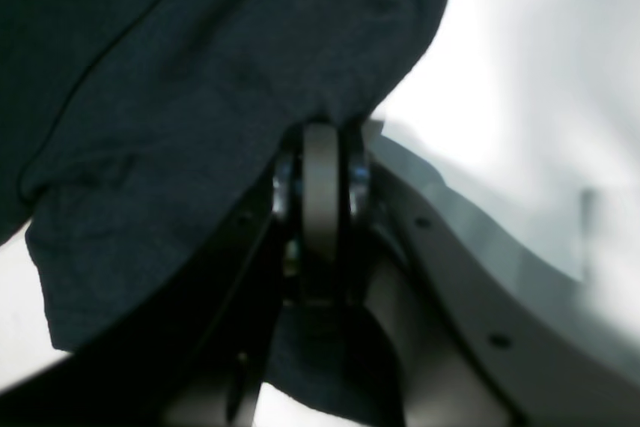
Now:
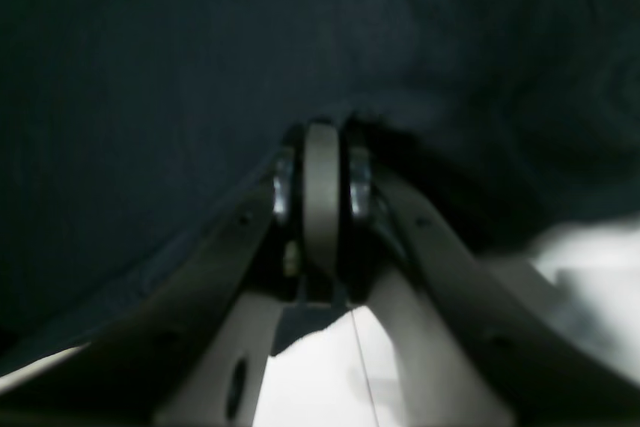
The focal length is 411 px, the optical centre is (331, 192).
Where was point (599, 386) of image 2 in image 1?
on the gripper
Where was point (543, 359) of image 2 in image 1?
on the gripper
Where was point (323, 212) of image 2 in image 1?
moved
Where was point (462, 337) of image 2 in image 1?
on the gripper
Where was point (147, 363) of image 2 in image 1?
on the gripper
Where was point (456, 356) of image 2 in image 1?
on the gripper
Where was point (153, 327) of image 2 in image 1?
on the gripper
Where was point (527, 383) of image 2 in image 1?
on the gripper
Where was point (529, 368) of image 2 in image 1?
on the gripper
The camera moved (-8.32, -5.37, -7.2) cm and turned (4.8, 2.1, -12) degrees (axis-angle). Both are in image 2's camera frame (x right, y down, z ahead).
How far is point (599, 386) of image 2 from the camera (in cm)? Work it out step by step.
Same point in image 1: it moves with the camera, so can't triangulate
Depth ≈ 5.1 cm
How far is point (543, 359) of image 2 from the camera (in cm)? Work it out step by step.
Same point in image 1: it moves with the camera, so can't triangulate
Depth ≈ 5.4 cm
